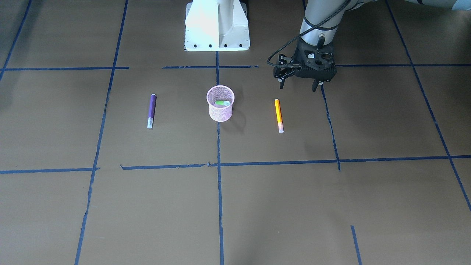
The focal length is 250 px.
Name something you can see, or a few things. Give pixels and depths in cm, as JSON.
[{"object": "orange highlighter pen", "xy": [279, 113], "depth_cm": 91.4}, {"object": "purple highlighter pen", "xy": [153, 99], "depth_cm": 91.7}]
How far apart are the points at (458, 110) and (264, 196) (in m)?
0.824
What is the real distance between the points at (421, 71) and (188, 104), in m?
0.943
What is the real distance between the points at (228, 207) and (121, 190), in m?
0.336
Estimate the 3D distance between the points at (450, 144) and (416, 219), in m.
0.331
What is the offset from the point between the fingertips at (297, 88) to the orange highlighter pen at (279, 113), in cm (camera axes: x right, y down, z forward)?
-1.9, 5.6, 19.2
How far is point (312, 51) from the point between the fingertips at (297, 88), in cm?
17.3
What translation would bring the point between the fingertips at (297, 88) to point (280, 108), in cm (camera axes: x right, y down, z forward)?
-1.4, 3.8, 20.0
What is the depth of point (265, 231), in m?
0.758
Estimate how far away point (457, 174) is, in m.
0.855
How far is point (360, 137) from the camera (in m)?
0.895
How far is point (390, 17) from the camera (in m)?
1.151
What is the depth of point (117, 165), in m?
0.817
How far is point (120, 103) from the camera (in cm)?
91.1
